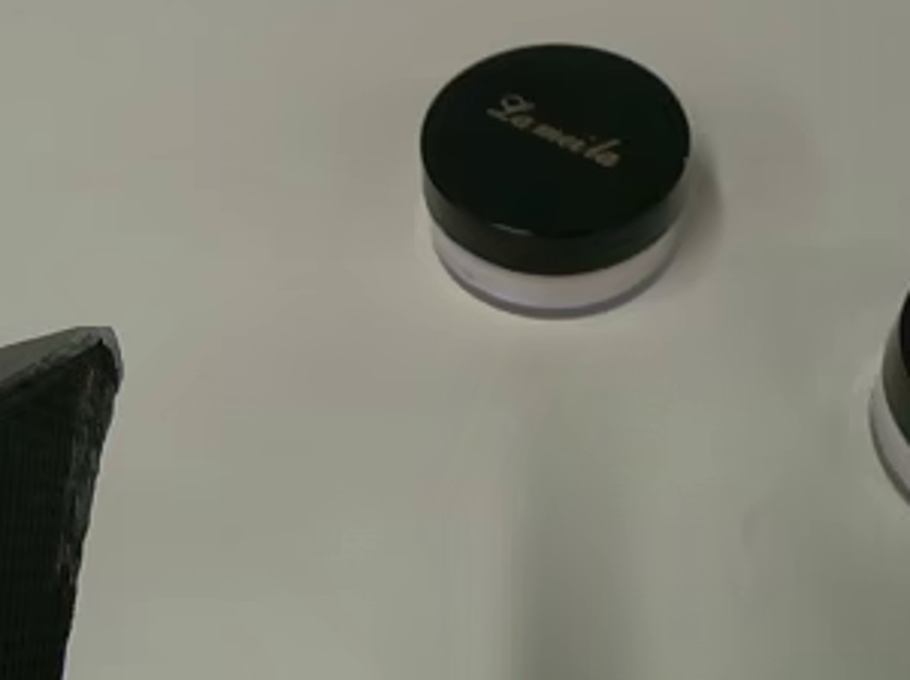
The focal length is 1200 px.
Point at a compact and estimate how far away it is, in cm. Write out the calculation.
Location: (551, 143)
Edge pixels: (556, 46), (556, 315)
Size in pixels = 315 − 46 = 269 px
Physical size ≈ 5.6 cm
Distance from the camera = focal length × physical size ÷ size in pixels = 1200 × 5.6 ÷ 269 = 25.0 cm
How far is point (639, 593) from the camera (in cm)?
19.6
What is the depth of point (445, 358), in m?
0.230
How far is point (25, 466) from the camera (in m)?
0.078
